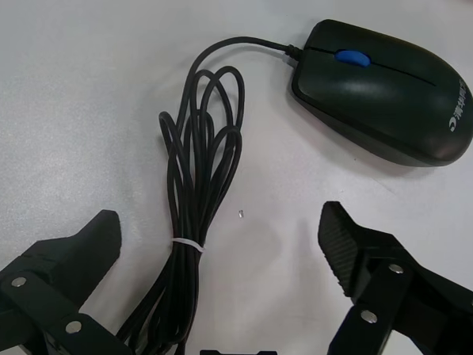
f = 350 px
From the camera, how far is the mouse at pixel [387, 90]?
18.8cm
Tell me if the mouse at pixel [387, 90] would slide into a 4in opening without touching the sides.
yes
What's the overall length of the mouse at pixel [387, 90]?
10.9cm
